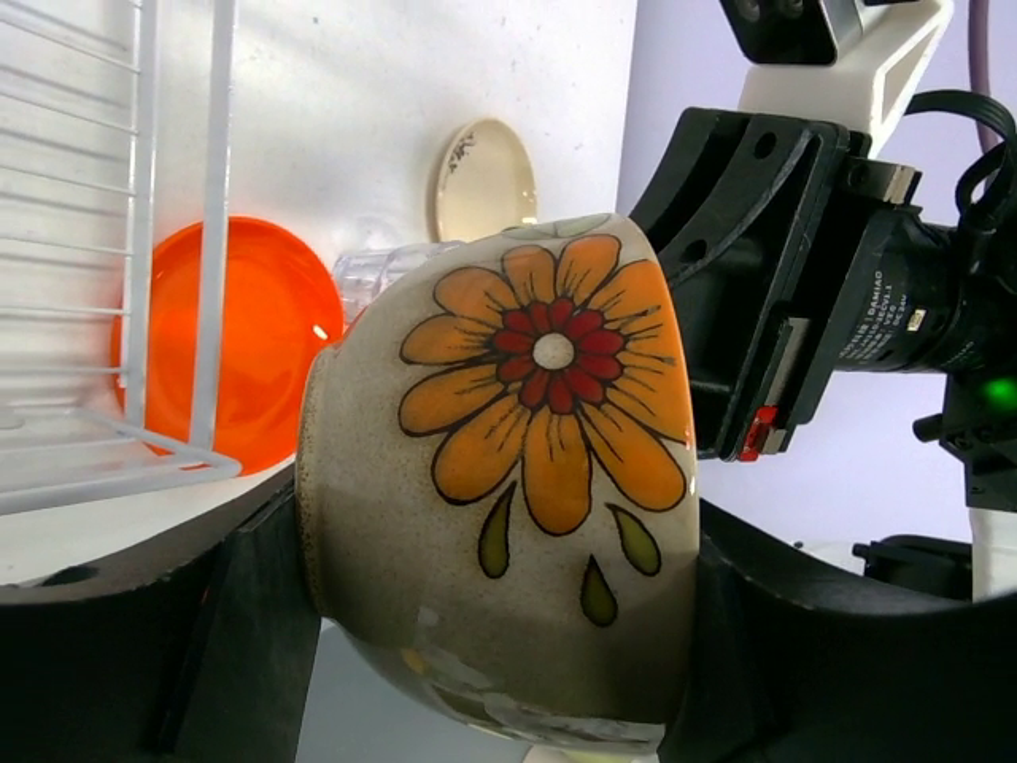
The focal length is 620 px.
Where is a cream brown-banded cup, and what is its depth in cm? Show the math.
Location: (499, 504)
Edges: (297, 498), (693, 480)
Size in pixels = sqrt((693 - 297)^2 + (498 - 480)^2) = 396 px
True size ≈ 6.4 cm
Depth = focal length * true size / size in pixels = 620 * 6.4 / 396 = 10.0 cm
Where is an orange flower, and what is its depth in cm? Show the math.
Location: (560, 380)
Edges: (400, 414), (682, 367)
Size in pixels = sqrt((682 - 400)^2 + (414 - 367)^2) = 286 px
True size ≈ 4.4 cm
Depth = focal length * true size / size in pixels = 620 * 4.4 / 286 = 9.5 cm
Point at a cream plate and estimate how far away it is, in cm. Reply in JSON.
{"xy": [485, 189], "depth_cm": 55.4}
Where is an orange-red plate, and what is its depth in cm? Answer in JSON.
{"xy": [280, 309], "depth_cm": 38.9}
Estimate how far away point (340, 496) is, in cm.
10.0
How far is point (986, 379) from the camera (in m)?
0.233
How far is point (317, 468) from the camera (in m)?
0.103
